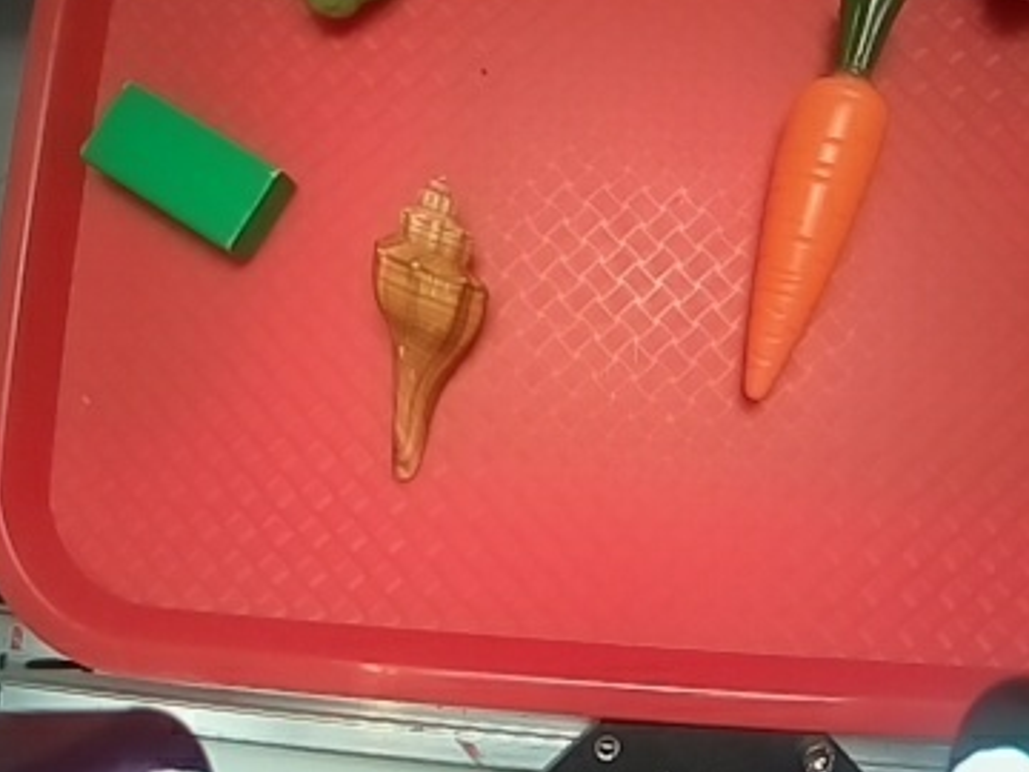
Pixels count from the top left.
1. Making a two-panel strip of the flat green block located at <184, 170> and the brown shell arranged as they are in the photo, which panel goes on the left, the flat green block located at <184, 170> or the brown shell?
the flat green block
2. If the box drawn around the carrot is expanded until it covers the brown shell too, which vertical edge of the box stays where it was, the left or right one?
right
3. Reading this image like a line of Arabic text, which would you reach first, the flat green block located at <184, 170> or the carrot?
the carrot
